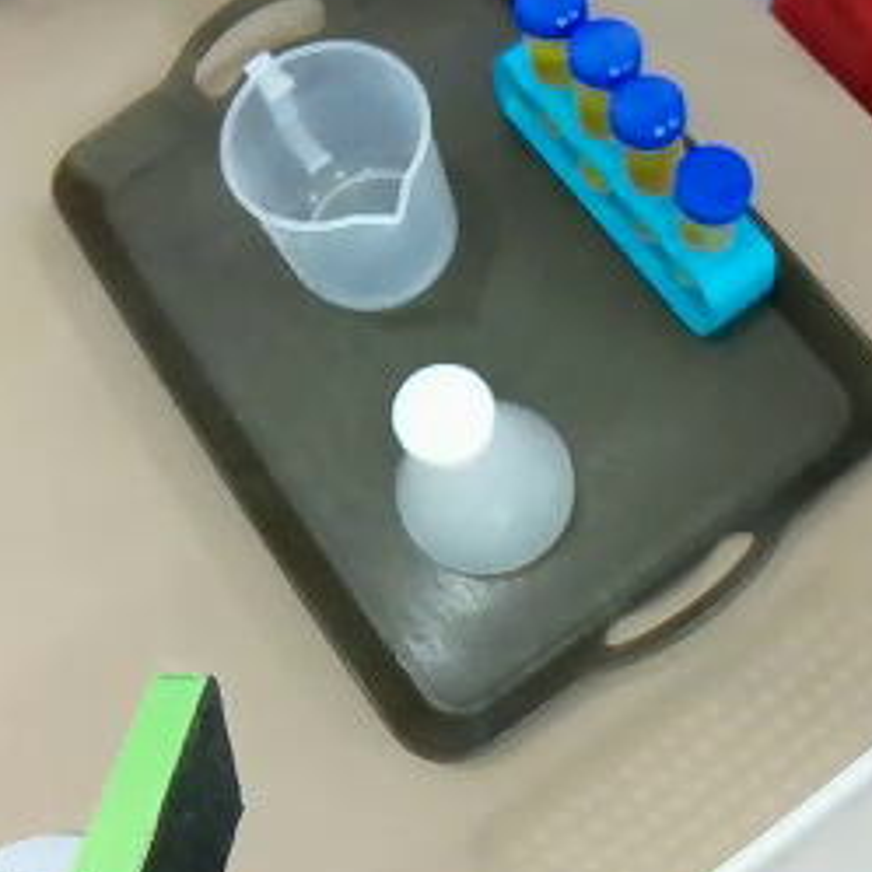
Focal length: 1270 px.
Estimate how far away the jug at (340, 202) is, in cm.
61.6
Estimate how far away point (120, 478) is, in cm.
62.7
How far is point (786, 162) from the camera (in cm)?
65.8
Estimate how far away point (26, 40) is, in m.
0.728
